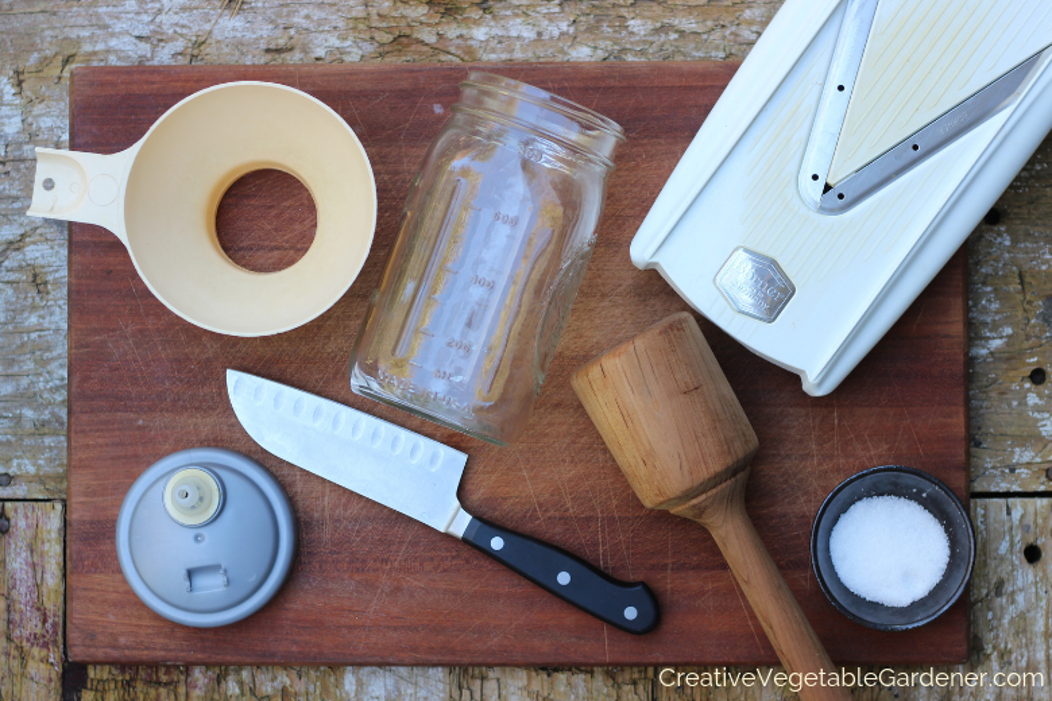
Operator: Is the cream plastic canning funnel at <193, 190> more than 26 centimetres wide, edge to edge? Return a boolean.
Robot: false
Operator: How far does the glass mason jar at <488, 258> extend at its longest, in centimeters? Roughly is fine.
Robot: about 17 centimetres
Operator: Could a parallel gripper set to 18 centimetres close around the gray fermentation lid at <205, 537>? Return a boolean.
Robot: true
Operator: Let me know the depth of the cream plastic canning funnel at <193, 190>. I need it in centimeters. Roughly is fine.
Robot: about 46 centimetres
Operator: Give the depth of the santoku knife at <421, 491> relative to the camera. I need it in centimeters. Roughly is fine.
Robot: about 46 centimetres
